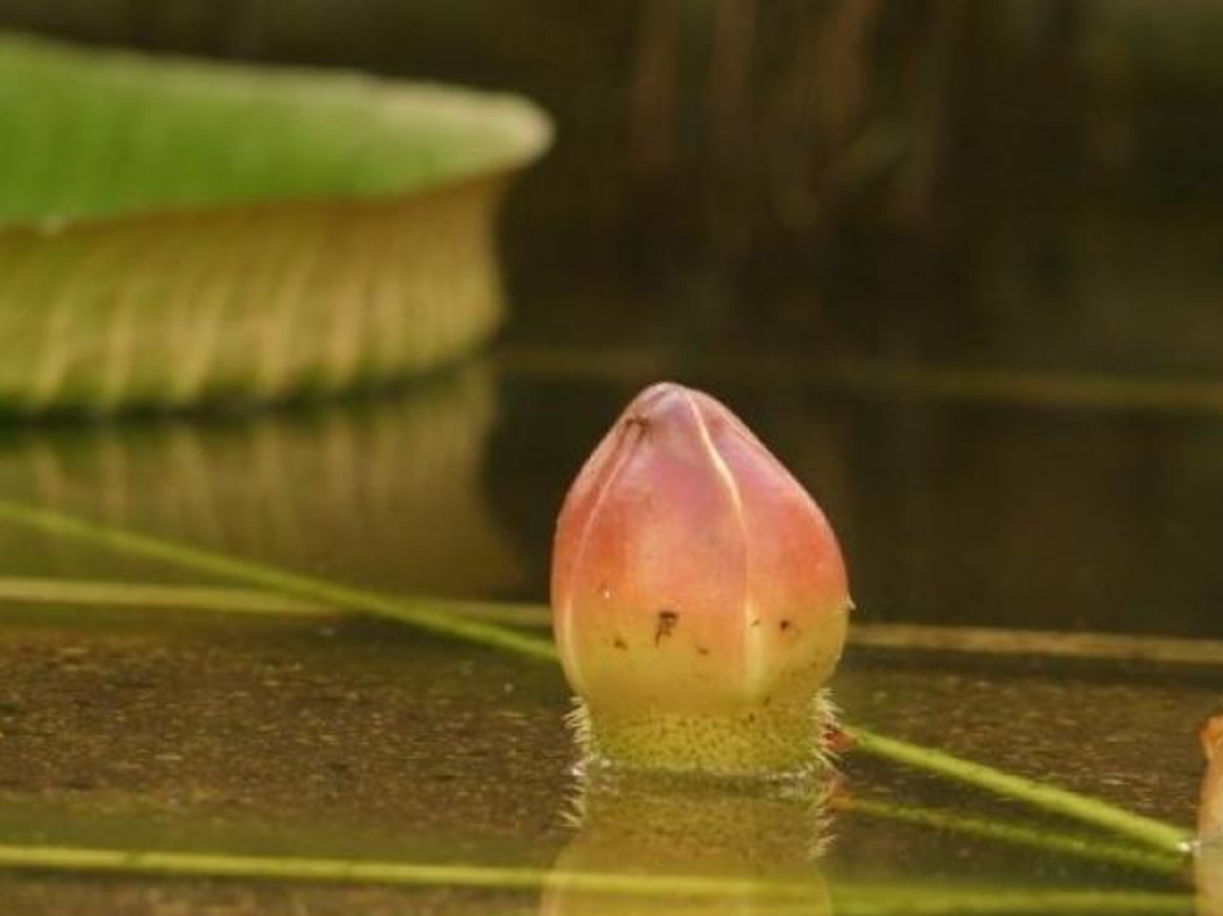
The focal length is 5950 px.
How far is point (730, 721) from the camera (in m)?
1.800
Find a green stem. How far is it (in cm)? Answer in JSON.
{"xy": [472, 635], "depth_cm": 210.0}
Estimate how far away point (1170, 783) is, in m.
1.864
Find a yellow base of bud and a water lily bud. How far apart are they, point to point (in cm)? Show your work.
Yellow base of bud: at (708, 739), depth ≈ 181.1 cm
Water lily bud: at (695, 596), depth ≈ 174.2 cm
Difference across the image ≈ 4.4 cm
Depth difference = 181.1 - 174.2 = 6.9 cm
Total distance = √(difference across the image² + depth difference²) = √(4.4² + 6.9²) = 8.2 cm
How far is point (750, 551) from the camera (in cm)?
173.9
